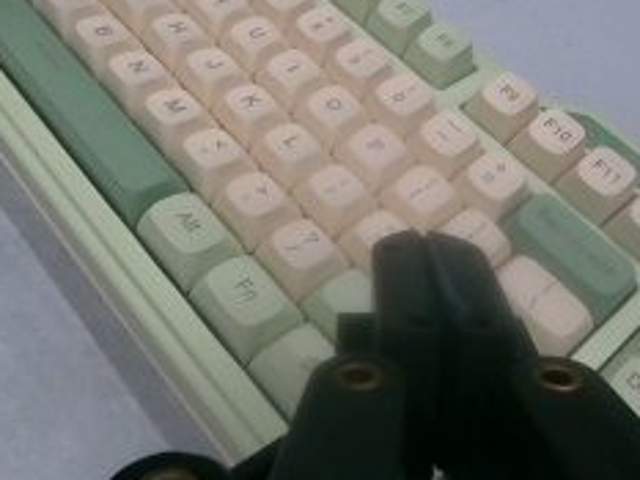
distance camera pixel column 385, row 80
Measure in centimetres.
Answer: 18.1 cm
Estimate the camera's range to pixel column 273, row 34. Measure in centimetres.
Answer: 19.2 cm
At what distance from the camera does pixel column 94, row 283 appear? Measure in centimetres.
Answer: 16.7 cm
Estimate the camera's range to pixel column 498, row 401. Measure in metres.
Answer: 0.075 m
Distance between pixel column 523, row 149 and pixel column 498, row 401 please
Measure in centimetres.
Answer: 11.6 cm
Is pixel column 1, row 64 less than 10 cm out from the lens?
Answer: No
